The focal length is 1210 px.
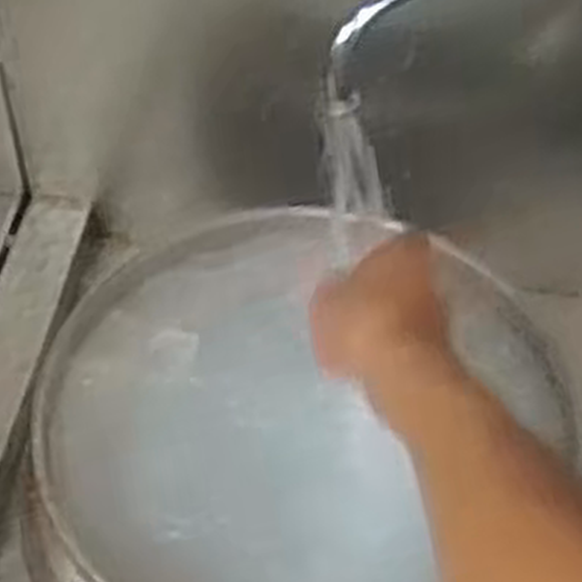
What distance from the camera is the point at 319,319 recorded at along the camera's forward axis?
0.62 meters

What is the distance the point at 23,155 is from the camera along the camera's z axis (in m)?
0.99

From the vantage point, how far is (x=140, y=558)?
0.69 meters

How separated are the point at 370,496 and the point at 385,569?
47 mm

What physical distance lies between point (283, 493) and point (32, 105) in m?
0.43

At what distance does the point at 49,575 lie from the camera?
72.0 cm

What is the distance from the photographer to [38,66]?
95.5 centimetres

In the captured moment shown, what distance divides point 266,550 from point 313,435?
0.253ft

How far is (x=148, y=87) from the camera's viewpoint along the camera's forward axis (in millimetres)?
956

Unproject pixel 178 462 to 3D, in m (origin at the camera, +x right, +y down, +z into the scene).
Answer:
(-0.068, 0.104, 0.727)

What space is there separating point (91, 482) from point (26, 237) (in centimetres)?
30.6

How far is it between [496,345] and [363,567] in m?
0.16

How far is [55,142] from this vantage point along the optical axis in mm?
998

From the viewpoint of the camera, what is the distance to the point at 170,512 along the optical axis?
0.71m

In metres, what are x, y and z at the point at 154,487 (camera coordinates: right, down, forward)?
(-0.082, 0.118, 0.722)

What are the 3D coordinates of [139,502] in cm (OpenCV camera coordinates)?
(-9.1, 12.7, 71.8)

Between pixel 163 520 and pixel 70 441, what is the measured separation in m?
0.08

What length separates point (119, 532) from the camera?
27.83 inches
